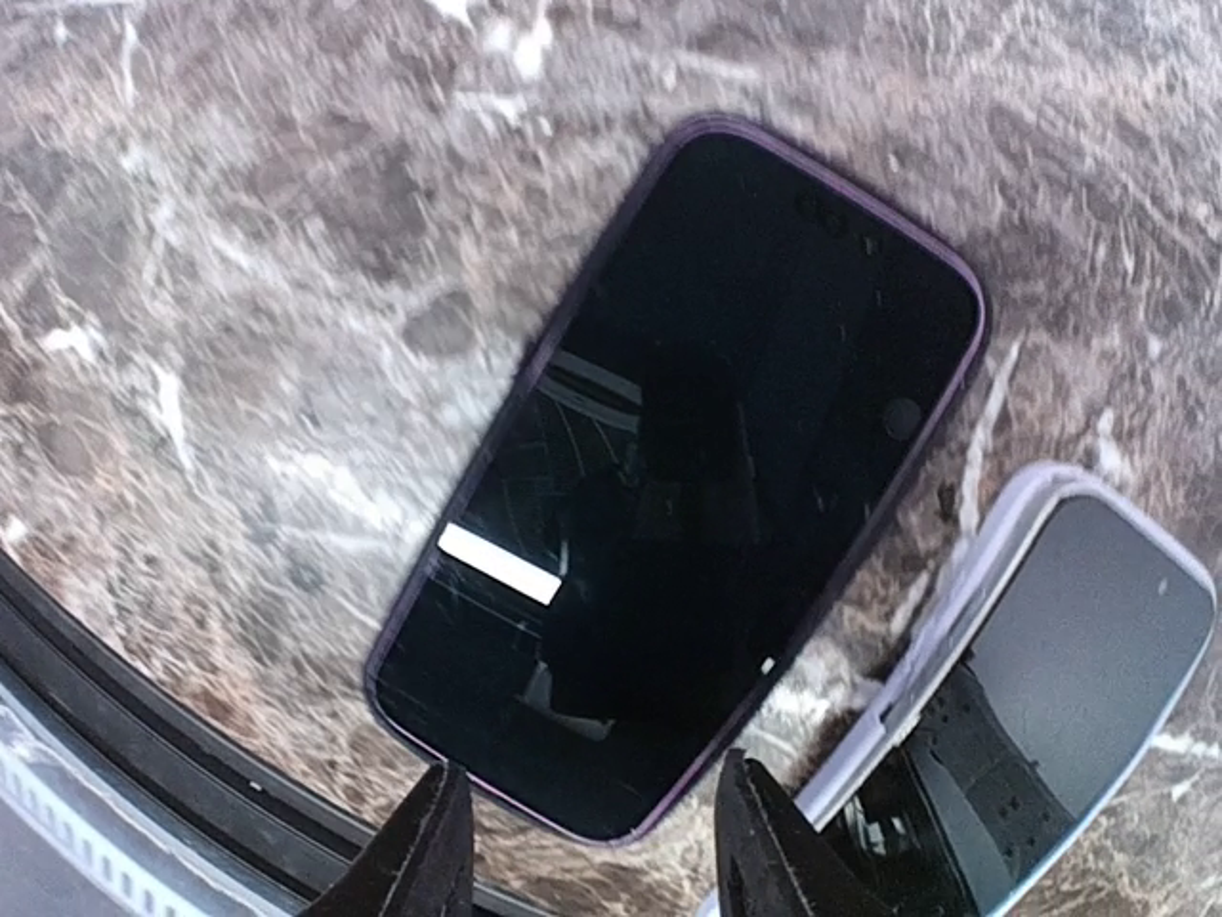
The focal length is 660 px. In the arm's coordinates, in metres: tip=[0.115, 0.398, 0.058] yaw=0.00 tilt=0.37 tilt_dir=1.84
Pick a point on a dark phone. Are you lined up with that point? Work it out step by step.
Dark phone: pixel (753, 358)
Spot straight below the gripper: (613, 702)
Error right in the picture ≈ 0.025 m
Error up in the picture ≈ 0.068 m
Picture right, in the arm's axes = (cos(yaw), sin(yaw)) = (cos(0.00), sin(0.00)) = (1.000, 0.000)
Picture up, in the arm's axes = (-sin(yaw), cos(yaw)) = (0.000, 1.000)
Move = error right * picture right + error up * picture up = 0.025 * (1.000, 0.000) + 0.068 * (0.000, 1.000) = (0.025, 0.068) m
Target = tip + move = (0.115, 0.398) + (0.025, 0.068) = (0.140, 0.466) m
Distance to move = sqrt(0.025^2 + 0.068^2) = 0.072 m
Lined up (within 0.02 m)? 0.072 >= 0.02, so no
